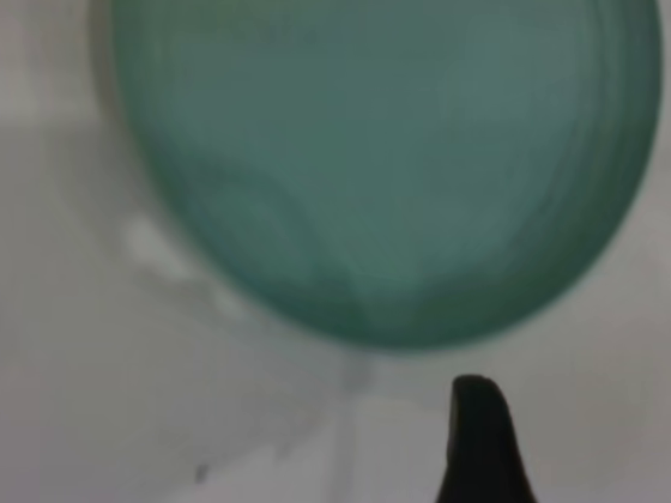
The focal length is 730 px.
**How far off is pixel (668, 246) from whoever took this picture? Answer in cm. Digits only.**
31.1

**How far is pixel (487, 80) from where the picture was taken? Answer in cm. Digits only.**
27.5

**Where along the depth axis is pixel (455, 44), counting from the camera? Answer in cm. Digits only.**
26.9

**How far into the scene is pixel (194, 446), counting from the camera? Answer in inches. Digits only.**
9.6

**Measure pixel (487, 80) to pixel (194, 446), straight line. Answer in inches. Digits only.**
6.6

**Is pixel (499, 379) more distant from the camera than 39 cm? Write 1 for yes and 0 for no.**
0

